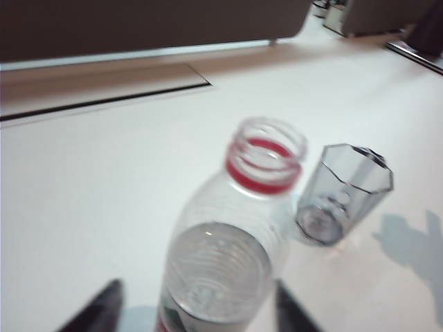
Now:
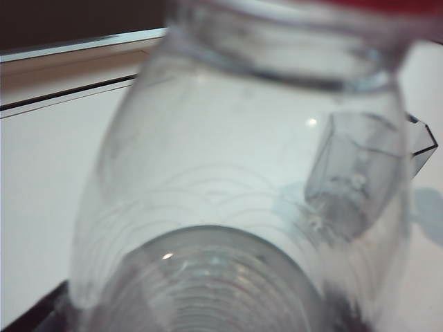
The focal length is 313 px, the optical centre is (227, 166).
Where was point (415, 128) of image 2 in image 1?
[382, 172]
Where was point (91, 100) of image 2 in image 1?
[143, 106]
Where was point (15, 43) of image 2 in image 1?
[87, 50]
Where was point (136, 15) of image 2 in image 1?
[185, 34]
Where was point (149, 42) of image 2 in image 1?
[191, 56]
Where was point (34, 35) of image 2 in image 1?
[103, 45]
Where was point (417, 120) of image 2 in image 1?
[384, 166]
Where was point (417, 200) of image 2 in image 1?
[385, 223]
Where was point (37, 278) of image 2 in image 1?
[104, 236]
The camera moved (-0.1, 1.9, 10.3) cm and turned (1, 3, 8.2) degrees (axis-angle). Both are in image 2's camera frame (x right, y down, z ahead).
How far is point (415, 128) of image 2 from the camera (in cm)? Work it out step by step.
Same point in image 1: (382, 172)
Lens distortion: small
Corrected for the turn = (382, 172) rotated by (-1, -3, -8.2) degrees = (362, 157)
Parallax in x = 362 - 415 = -53 px
Pixels from centre = 362 - 227 = 135 px
Depth = (focal length · move right - pixels from centre · move ahead) / parallax = (313 · (-0.1) - 135 · 10.3) / (-53) = (-31.3 - 1390.5) / (-53) = -1421.8 / (-53) = 26.8 cm
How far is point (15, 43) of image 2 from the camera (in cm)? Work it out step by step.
Same point in image 1: (87, 50)
Lens distortion: small
Corrected for the turn = (87, 50) rotated by (-1, -3, -8.2) degrees = (53, 76)
Parallax in x = 53 - 15 = 38 px
Pixels from centre = 53 - 227 = -174 px
Depth = (focal length · move right - pixels from centre · move ahead) / parallax = (313 · (-0.1) - (-174) · 10.3) / 38 = (-31.3 - (-1792.2)) / 38 = 1760.9 / 38 = 46.3 cm
